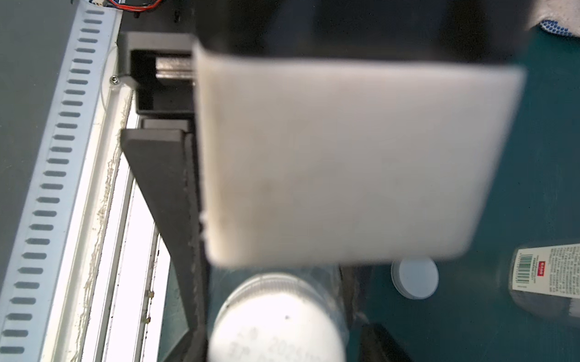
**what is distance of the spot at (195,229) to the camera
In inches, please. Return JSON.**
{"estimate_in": 4.2}

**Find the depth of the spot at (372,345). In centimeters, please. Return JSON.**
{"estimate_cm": 9.1}

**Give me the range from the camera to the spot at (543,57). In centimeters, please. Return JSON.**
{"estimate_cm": 39.1}

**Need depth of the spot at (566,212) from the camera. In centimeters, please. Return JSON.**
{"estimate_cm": 34.2}

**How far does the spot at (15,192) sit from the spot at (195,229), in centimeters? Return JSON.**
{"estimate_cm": 26.4}

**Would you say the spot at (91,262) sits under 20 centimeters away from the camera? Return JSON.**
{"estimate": false}

